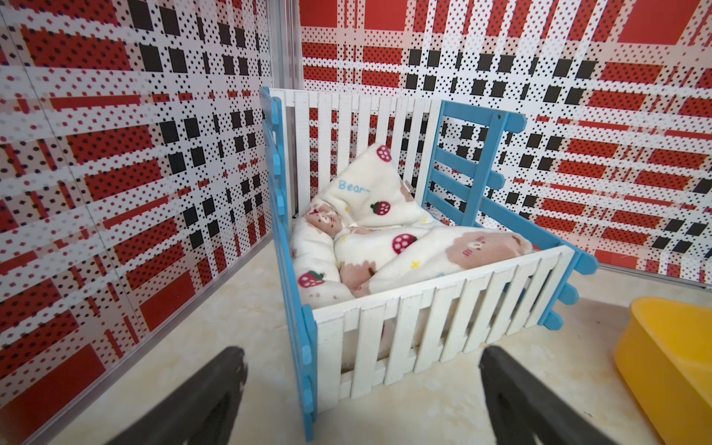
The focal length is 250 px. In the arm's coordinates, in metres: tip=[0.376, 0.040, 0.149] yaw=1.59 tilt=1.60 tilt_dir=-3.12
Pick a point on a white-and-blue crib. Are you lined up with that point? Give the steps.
White-and-blue crib: at (405, 328)
Spot straight below the gripper: below the picture
Offset right in the picture: about 0.043 m
Offset up in the picture: about 0.081 m
Picture right, in the arm's axes = (cos(yaw), sin(yaw)) = (cos(1.59), sin(1.59)) = (-0.019, 1.000)
Picture up, in the arm's axes = (-sin(yaw), cos(yaw)) = (-1.000, -0.019)
Move = offset right * picture right + offset up * picture up = 0.043 * (-0.019, 1.000) + 0.081 * (-1.000, -0.019) = (-0.082, 0.041) m
New position = tip + move = (0.376, 0.040) + (-0.082, 0.041) = (0.294, 0.081) m
Length of the move = sqrt((-0.082)^2 + 0.041^2) = 0.092 m
Lined up (within 0.02 m)? 0.092 >= 0.02, so no
